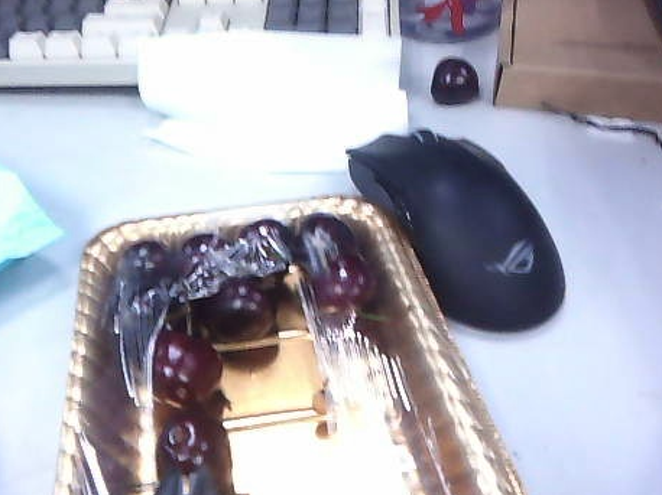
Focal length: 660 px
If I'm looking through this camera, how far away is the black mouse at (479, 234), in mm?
261
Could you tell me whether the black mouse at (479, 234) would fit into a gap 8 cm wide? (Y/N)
Y
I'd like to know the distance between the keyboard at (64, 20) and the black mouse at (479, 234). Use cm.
30.4
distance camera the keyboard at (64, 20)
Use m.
0.430
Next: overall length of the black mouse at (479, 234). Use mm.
101
